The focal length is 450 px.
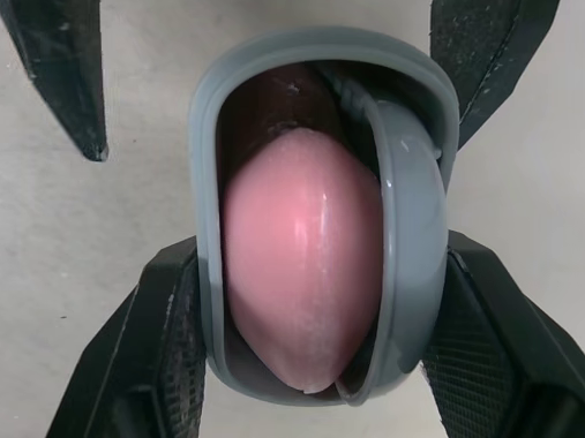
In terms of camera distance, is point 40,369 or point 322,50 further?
point 40,369

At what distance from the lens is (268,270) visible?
0.215 feet

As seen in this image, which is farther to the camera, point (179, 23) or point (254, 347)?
point (179, 23)

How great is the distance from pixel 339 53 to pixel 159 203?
9.1 centimetres

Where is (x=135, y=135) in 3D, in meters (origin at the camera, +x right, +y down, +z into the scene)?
(-0.047, -0.025, 0.134)

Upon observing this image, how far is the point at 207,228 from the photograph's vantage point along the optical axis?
70 millimetres

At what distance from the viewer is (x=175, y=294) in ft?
0.220

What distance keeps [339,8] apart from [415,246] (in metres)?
0.106

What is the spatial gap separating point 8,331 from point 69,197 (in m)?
0.045

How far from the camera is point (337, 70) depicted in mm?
75

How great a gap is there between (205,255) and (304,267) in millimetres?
18

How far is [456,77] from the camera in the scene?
0.081 meters

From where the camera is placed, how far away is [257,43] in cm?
6.6

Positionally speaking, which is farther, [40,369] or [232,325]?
[40,369]

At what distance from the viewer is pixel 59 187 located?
5.20 inches

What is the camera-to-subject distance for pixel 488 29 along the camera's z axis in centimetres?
7.5

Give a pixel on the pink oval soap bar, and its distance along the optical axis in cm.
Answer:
(295, 257), 6.3 cm

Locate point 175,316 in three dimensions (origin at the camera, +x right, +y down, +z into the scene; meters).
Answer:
(-0.017, 0.014, 0.065)
